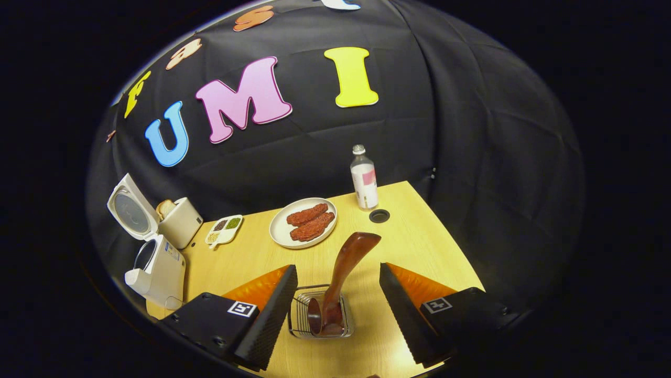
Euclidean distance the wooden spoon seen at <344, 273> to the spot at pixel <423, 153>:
0.706 metres
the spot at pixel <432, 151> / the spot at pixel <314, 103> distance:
0.564 metres
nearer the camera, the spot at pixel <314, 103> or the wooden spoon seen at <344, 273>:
the wooden spoon seen at <344, 273>
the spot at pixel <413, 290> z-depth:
0.087 metres
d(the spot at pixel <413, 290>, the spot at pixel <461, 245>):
0.770 metres
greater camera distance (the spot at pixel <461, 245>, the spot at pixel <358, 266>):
the spot at pixel <461, 245>
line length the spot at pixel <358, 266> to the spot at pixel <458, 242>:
0.627 metres
